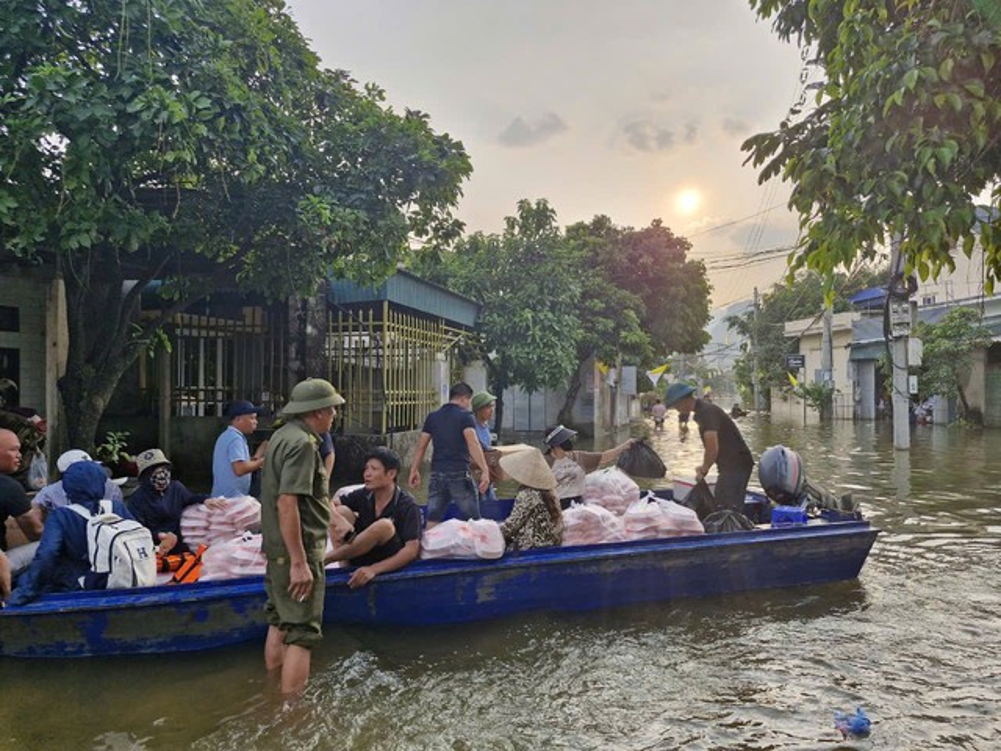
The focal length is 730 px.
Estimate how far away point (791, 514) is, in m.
6.348
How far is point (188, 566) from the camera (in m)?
5.145
